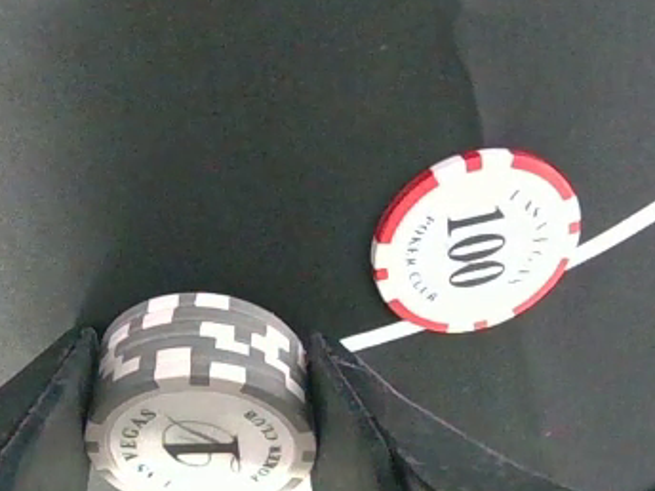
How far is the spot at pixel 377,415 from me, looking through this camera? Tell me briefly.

Depth: 0.100 m.

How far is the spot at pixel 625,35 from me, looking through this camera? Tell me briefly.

Estimated at 0.133 m.

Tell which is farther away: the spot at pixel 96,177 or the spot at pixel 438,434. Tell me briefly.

The spot at pixel 96,177 sits farther back.

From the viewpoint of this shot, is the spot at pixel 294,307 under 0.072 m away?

no

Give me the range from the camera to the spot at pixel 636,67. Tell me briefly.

Its depth is about 0.137 m.

